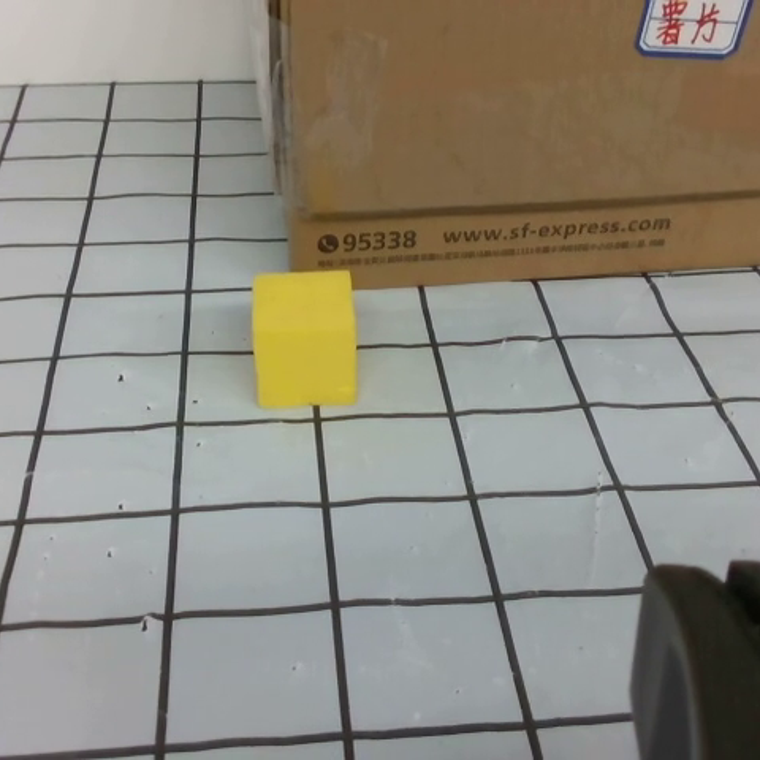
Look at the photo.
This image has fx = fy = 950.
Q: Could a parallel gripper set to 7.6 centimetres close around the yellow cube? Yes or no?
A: Yes.
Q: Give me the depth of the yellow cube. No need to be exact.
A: 33 centimetres.
